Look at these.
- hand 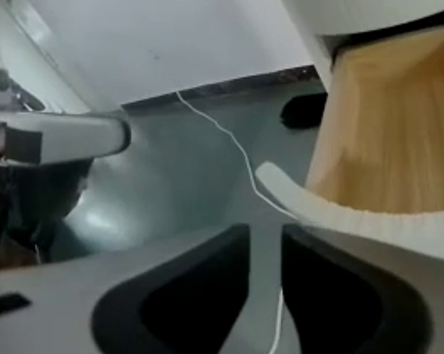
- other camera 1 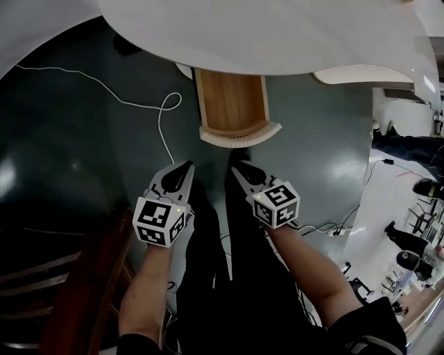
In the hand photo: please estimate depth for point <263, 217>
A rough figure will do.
Looks like 3 feet.
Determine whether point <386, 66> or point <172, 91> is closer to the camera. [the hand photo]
Point <386, 66>.
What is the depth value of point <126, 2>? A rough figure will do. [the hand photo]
Point <126, 2> sits about 4 feet away.
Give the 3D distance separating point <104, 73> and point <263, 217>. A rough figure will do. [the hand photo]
Estimated: 7 feet.
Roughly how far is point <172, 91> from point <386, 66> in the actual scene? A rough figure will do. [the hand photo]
It's about 5 feet.
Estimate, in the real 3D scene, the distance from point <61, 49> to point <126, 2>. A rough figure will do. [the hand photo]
~5 feet
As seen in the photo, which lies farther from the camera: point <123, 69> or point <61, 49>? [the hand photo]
Point <61, 49>, by depth.
